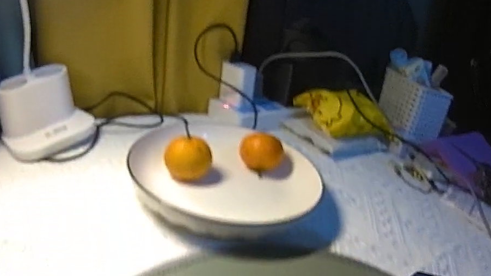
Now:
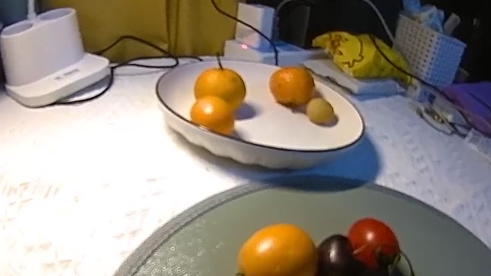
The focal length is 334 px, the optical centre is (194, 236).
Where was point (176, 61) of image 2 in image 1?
[160, 119]
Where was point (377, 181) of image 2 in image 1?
[332, 248]
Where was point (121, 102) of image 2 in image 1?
[101, 162]
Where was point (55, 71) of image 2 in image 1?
[45, 126]
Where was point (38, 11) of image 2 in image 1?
[33, 65]
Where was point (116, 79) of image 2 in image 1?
[101, 137]
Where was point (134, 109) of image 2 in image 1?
[112, 171]
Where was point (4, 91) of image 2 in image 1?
[0, 141]
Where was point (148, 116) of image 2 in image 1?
[123, 178]
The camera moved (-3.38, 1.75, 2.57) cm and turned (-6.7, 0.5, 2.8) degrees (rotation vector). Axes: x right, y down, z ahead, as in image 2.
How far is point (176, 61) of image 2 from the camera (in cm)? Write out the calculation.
In image 1: (160, 119)
Lens distortion: too large to triangulate
Depth ~ 37.8 cm
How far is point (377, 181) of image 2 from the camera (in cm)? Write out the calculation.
In image 1: (332, 248)
Lens distortion: too large to triangulate
Depth ~ 23.4 cm
